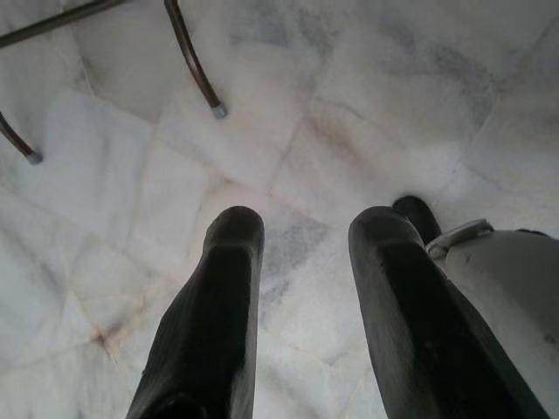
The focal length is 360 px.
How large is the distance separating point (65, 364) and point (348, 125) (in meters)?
0.798

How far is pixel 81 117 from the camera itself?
72.4 cm

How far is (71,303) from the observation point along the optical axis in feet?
2.553

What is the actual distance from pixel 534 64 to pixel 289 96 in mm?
371

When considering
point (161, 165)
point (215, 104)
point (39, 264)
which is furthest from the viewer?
point (39, 264)

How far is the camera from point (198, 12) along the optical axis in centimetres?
63.8

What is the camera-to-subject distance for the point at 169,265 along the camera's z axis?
0.701 metres

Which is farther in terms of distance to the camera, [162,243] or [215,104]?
[162,243]

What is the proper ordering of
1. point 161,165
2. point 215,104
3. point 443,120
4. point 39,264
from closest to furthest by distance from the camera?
point 443,120 < point 215,104 < point 161,165 < point 39,264

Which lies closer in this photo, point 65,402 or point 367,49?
point 367,49

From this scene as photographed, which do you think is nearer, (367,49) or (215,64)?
(367,49)

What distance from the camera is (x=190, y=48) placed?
556 mm

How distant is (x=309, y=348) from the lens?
0.649 metres

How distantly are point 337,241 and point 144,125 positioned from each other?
0.426m

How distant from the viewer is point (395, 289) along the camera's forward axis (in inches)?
2.61

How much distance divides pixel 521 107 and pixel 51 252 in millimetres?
932

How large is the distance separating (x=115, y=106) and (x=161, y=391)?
2.431ft

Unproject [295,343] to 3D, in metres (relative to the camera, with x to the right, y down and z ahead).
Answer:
(0.024, 0.247, 0.655)

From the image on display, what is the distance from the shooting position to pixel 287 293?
64.9 centimetres

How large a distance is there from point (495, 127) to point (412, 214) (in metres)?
0.181

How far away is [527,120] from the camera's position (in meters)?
0.533

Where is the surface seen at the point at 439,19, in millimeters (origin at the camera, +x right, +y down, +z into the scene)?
(245, -296, 552)

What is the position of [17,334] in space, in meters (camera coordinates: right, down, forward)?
(-0.617, 0.293, 0.830)
